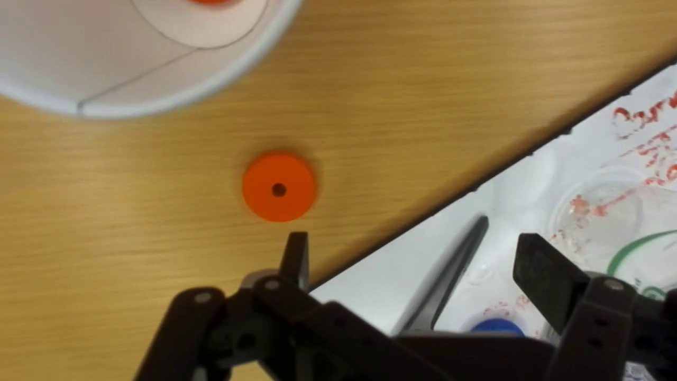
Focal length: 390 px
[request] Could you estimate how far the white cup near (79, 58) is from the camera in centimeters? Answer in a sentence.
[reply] It's roughly 9.5 cm from the lens.
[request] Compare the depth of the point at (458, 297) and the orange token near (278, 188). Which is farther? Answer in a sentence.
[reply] The point at (458, 297) is further away.
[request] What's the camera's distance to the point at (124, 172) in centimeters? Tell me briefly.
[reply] About 18.9 cm.
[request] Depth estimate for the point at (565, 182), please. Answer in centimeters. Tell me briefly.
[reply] Roughly 21.2 cm.
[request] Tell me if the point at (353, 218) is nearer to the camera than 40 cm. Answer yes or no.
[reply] Yes
